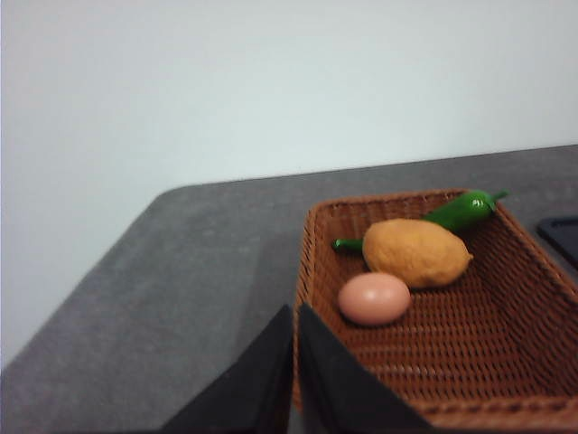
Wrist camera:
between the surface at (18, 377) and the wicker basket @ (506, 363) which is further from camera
The surface at (18, 377) is farther.

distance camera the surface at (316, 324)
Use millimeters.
107 mm from the camera.

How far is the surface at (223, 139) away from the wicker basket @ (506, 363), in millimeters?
It's about 564 mm.

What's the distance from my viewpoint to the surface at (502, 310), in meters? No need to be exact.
Around 0.34 m.

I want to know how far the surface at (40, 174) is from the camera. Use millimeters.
It's roughly 739 mm from the lens.

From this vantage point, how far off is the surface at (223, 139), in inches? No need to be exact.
28 in, roughly.

